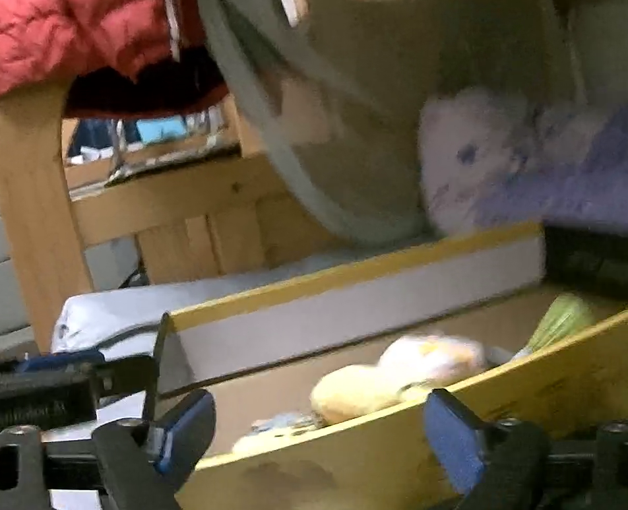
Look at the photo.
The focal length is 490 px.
distance the surface at (x=332, y=420) to the surface at (x=94, y=479) (mm) ... 208
distance the surface at (x=485, y=13) to the surface at (x=111, y=19) (mm) ... 910
distance the surface at (x=11, y=83) to the surface at (x=545, y=183) (mm) ... 871
the surface at (x=485, y=13) depth estimate (mm) ... 1096
the surface at (x=111, y=19) camera distance (mm) ... 626
camera proximity the surface at (x=11, y=83) vs the surface at (x=94, y=479) ... surface at (x=94, y=479)
proximity winner the surface at (x=545, y=183) vs the surface at (x=332, y=420) ... surface at (x=332, y=420)
distance camera to the surface at (x=245, y=57) (mm) ... 791
